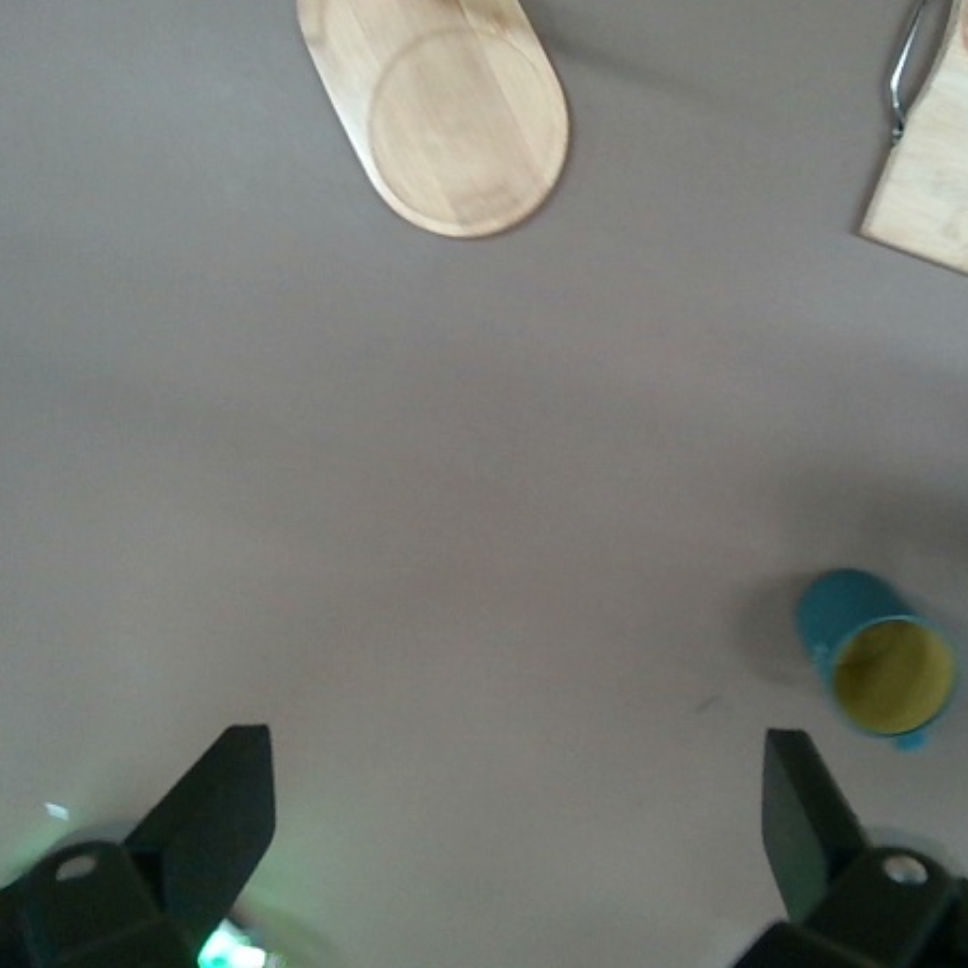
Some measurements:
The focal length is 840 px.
Prompt: if the hand moves 5.7 in straight ahead, does it still fall short of the cup
True or false?
Response: True

Prompt: how far is the cup off the gripper centerline, left or right?
Response: Right: 8.6 in

